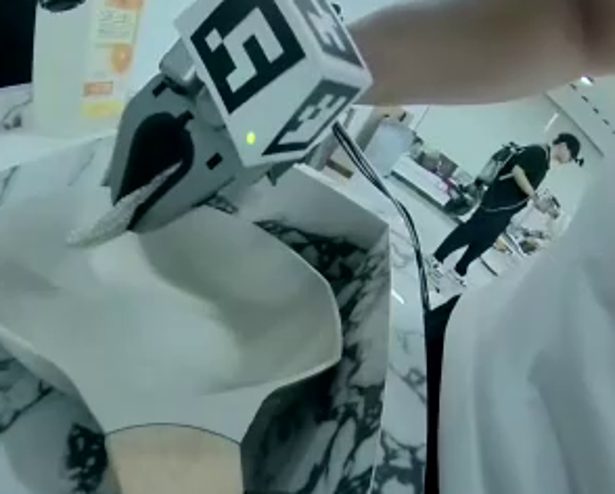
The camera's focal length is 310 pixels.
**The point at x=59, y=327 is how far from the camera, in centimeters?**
Depth: 21.5 cm.

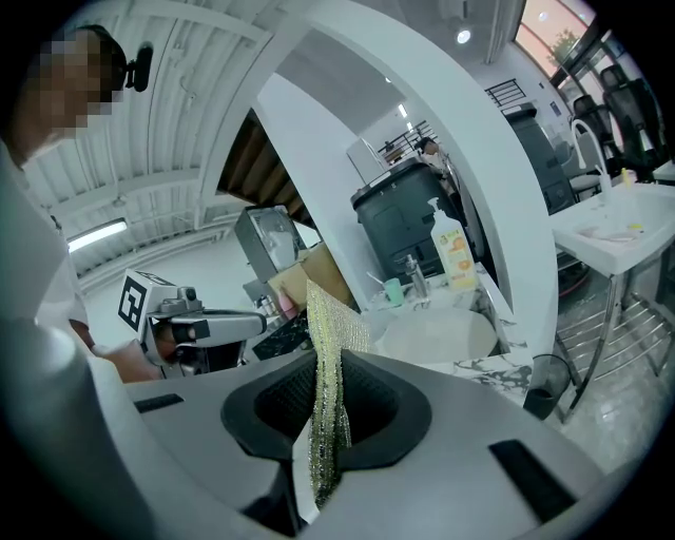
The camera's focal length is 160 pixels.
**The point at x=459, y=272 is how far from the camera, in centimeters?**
Depth: 43.6 cm.

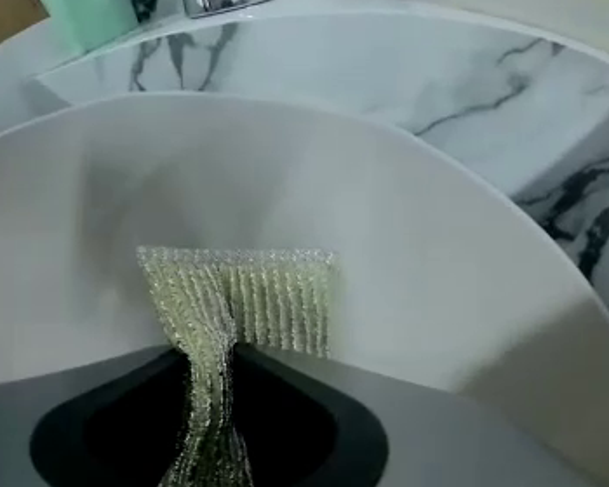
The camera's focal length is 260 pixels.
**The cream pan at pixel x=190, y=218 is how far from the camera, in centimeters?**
Depth: 12.4 cm.

